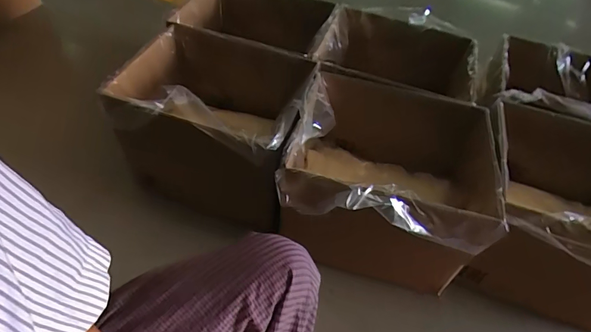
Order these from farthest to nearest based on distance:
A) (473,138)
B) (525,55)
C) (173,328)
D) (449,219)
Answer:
(525,55), (473,138), (449,219), (173,328)

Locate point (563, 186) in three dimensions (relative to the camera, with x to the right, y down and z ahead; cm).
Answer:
(63.9, 4.9, 90.5)

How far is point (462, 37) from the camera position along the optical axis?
3.427ft

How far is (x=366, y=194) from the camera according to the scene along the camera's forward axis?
0.66m

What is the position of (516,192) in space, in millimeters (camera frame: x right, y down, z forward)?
(531, 64, 910)

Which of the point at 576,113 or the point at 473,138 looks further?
the point at 473,138

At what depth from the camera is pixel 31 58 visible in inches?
50.85

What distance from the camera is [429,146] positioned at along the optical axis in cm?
100.8

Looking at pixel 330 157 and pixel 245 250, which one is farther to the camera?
pixel 330 157

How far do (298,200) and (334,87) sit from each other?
1.089 feet

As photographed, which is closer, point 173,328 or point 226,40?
point 173,328

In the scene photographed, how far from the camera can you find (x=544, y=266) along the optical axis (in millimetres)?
766

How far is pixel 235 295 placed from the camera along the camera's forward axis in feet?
1.26

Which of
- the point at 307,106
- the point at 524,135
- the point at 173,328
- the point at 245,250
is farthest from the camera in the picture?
the point at 524,135

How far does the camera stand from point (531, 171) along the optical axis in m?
0.91

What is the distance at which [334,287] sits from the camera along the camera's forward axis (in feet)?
2.85

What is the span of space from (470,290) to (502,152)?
0.33m

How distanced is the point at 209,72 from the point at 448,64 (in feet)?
2.25

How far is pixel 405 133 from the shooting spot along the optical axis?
1.00 metres

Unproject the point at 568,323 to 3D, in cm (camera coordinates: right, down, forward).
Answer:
(58.7, 34.0, 81.6)

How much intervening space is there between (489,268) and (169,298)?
2.303ft

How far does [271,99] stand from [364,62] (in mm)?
299

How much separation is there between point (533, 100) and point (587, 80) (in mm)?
269
